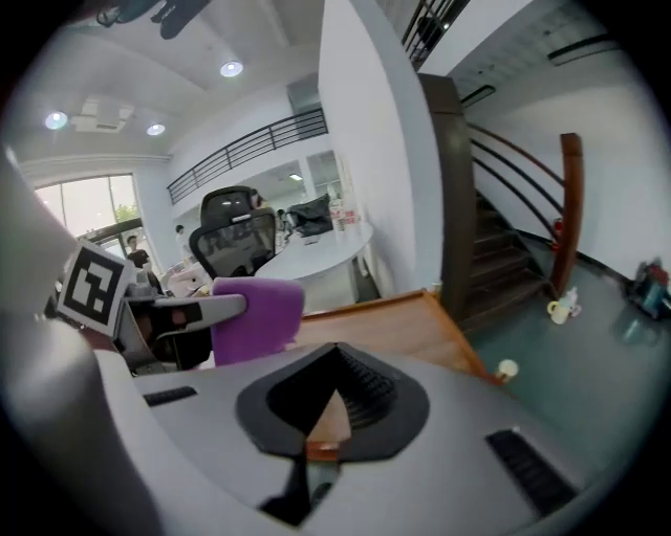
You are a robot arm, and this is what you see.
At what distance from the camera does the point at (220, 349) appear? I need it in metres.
0.148 metres
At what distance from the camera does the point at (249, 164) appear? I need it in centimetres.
382.9 centimetres
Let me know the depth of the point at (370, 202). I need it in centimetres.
101.6 centimetres
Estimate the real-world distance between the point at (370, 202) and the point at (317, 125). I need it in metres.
4.296 metres
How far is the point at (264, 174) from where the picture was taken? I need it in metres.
4.058 metres
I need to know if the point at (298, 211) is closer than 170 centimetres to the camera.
yes
